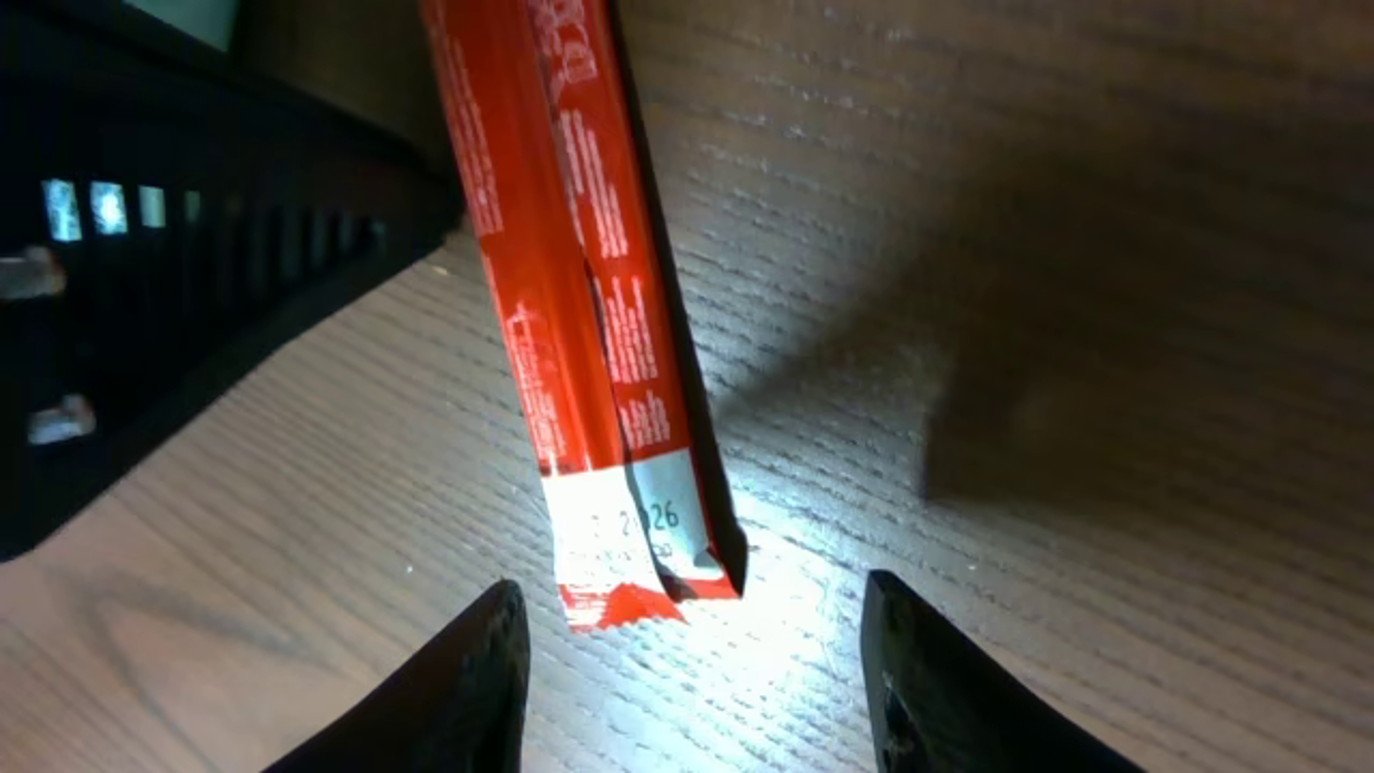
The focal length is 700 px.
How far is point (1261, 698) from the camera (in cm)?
9.8
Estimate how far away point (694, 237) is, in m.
0.11
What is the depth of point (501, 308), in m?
0.11
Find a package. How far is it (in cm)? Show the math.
Location: (527, 67)
Endpoints: (501, 318), (662, 283)
Span in the image = √((662 - 501)² + (318 - 283)²) = 165 px
Actual span ≈ 2.7 cm
Depth = focal length · actual span / span in the image = 700 · 2.7 / 165 = 11.5 cm
